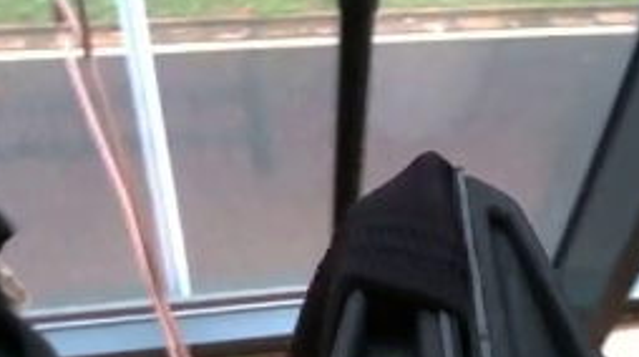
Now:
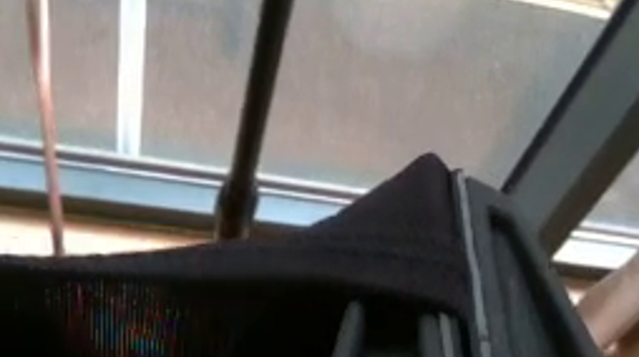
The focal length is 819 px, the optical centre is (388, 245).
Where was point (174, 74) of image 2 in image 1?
[213, 199]
